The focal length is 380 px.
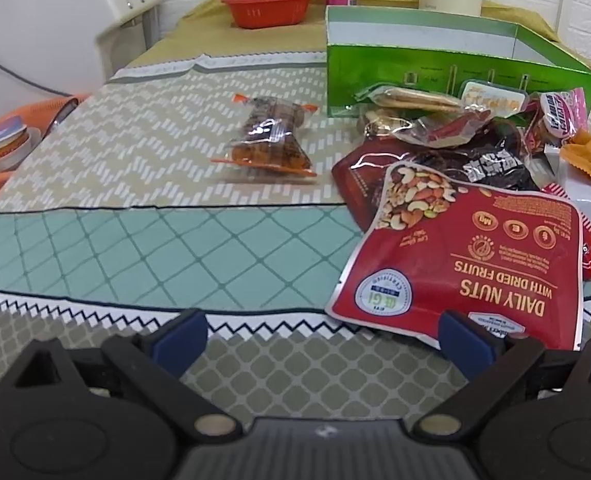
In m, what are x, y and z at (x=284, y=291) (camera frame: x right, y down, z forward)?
(-0.006, 0.027, 0.198)

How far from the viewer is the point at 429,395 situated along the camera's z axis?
14.9cm

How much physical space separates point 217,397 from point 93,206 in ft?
0.598

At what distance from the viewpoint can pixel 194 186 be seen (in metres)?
0.270

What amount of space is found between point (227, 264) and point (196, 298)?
2.7 cm

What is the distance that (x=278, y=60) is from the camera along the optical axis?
1.537 ft

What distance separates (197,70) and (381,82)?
0.264 metres

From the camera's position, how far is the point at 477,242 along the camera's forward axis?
18.4 cm

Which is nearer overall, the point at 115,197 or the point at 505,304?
the point at 505,304

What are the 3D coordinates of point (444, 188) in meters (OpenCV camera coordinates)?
(0.086, -0.030, 0.210)

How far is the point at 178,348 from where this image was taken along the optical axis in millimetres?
116

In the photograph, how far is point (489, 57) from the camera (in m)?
0.275

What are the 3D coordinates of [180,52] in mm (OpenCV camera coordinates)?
(-189, -294, 542)

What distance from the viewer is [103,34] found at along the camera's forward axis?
57.1 centimetres

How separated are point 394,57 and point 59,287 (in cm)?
30.5

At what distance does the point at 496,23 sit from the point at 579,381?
0.530m

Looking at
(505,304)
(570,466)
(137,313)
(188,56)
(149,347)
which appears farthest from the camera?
(188,56)

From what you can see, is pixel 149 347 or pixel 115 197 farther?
pixel 115 197

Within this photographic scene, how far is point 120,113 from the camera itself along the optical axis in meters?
0.381

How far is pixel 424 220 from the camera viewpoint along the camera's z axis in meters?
0.198

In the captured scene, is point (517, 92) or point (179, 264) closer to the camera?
point (179, 264)

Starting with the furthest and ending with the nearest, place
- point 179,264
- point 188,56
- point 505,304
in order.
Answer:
point 188,56 > point 179,264 > point 505,304

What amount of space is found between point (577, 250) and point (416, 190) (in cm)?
10.4
